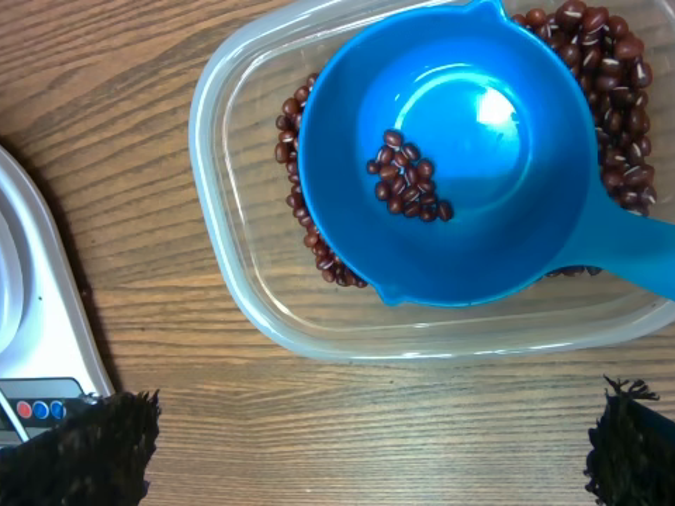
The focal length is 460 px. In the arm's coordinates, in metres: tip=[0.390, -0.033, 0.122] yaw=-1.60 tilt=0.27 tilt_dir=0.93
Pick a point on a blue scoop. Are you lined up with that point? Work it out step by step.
Blue scoop: at (445, 76)
Going straight down, the gripper lands at: (419, 311)
Gap right in the picture ≈ 0.002 m
Gap up in the picture ≈ 0.075 m
Picture right, in the arm's axes = (cos(yaw), sin(yaw)) = (cos(-1.60), sin(-1.60)) = (-0.029, -1.000)
Picture up, in the arm's axes = (-sin(yaw), cos(yaw)) = (1.000, -0.029)
Move = gap right · picture right + gap up · picture up = 0.002 · (-0.029, -1.000) + 0.075 · (1.000, -0.029) = (0.075, -0.004) m
New position = tip + move = (0.390, -0.033) + (0.075, -0.004) = (0.465, -0.037) m
Length of the move = √(0.075² + (-0.004)²) = 0.075 m
Lined up (within 0.02 m)? 0.075 ≥ 0.02, so no
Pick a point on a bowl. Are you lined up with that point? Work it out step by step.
Bowl: at (232, 174)
Going straight down, the gripper lands at: (419, 311)
Gap right in the picture ≈ -0.067 m
Gap up in the picture ≈ 0.042 m
Picture right, in the arm's axes = (cos(yaw), sin(yaw)) = (cos(-1.60), sin(-1.60)) = (-0.029, -1.000)
Picture up, in the arm's axes = (-sin(yaw), cos(yaw)) = (1.000, -0.029)
Move = gap right · picture right + gap up · picture up = -0.067 · (-0.029, -1.000) + 0.042 · (1.000, -0.029) = (0.044, 0.066) m
New position = tip + move = (0.390, -0.033) + (0.044, 0.066) = (0.434, 0.033) m
Length of the move = √(0.044² + 0.066²) = 0.079 m
Lined up (within 0.02 m)? 0.079 ≥ 0.02, so no
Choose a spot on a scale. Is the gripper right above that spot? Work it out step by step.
Scale: at (33, 366)
Going straight down, the gripper lands at: (419, 311)
Gap right in the picture ≈ -0.239 m
Gap up in the picture ≈ -0.081 m
Picture right, in the arm's axes = (cos(yaw), sin(yaw)) = (cos(-1.60), sin(-1.60)) = (-0.029, -1.000)
Picture up, in the arm's axes = (-sin(yaw), cos(yaw)) = (1.000, -0.029)
Move = gap right · picture right + gap up · picture up = -0.239 · (-0.029, -1.000) + (-0.081) · (1.000, -0.029) = (-0.074, 0.241) m
New position = tip + move = (0.390, -0.033) + (-0.074, 0.241) = (0.316, 0.208) m
Length of the move = √((-0.074)² + 0.241²) = 0.252 m
Lined up (within 0.02 m)? 0.252 ≥ 0.02, so no
